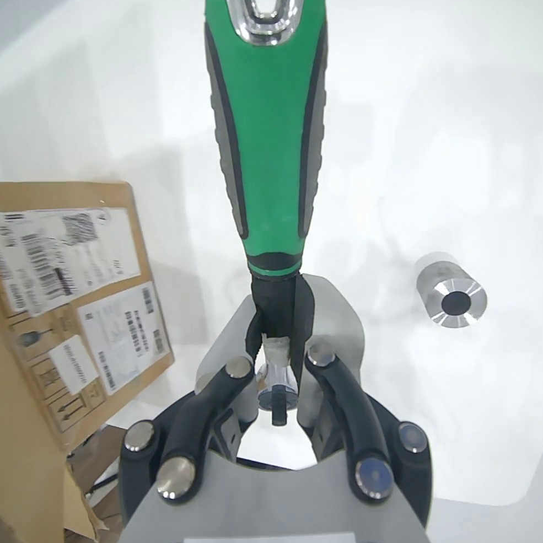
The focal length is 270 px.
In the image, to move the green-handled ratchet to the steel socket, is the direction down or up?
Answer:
Down.
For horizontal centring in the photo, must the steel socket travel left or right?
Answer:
Left.
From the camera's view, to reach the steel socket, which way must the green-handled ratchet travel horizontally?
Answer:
Right.
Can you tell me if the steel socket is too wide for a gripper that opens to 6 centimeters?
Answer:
Nope.
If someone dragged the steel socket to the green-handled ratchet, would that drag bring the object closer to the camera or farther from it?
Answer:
Closer.
